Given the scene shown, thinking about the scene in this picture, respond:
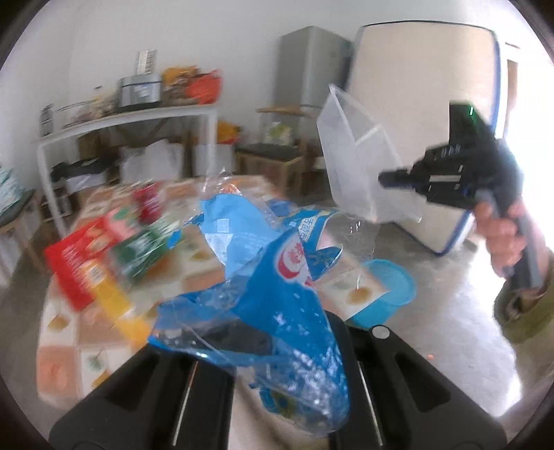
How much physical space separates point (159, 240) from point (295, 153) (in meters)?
1.309

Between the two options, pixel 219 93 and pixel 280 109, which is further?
pixel 280 109

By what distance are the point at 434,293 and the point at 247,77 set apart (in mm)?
2627

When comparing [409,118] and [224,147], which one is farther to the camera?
[224,147]

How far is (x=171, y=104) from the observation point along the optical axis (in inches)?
35.07

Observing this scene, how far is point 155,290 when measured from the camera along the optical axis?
0.277 m

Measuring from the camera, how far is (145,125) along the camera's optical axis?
5.761 ft

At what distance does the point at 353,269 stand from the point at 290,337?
339mm

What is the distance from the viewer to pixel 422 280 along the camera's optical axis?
100.7 cm

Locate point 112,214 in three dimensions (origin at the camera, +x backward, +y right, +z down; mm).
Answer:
(-335, -333, -12)

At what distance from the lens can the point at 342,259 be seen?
389 mm

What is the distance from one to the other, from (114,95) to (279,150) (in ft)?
4.072

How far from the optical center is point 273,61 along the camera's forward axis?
200.9 centimetres

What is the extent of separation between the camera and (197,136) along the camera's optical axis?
2.043 meters

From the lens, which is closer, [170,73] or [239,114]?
[170,73]

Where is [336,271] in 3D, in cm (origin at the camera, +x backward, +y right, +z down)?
(-36.0, 10.3, 9.1)

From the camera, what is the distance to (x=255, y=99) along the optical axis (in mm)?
2224

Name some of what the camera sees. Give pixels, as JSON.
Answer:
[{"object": "blue wrapper", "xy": [277, 277]}]
